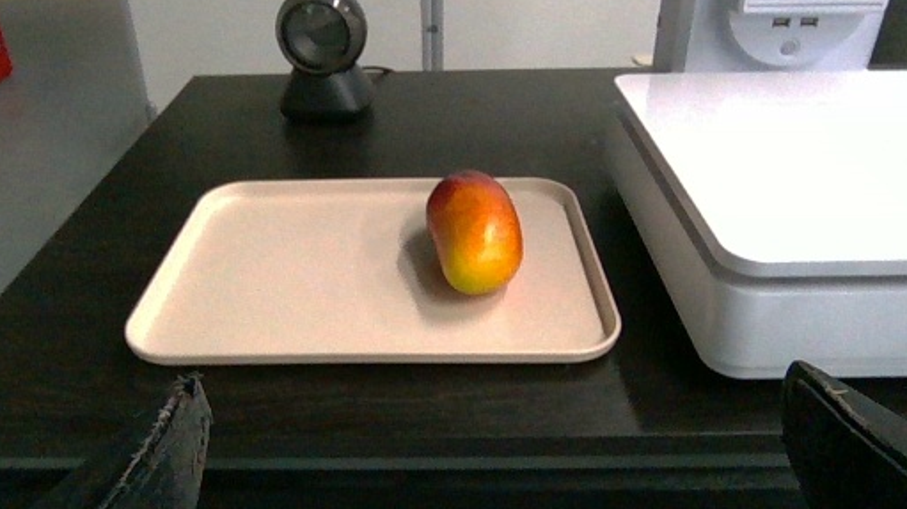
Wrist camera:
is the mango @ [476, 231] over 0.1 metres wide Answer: no
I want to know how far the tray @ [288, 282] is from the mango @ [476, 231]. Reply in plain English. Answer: The real-world distance between the tray @ [288, 282] and the mango @ [476, 231] is approximately 0.138 metres.
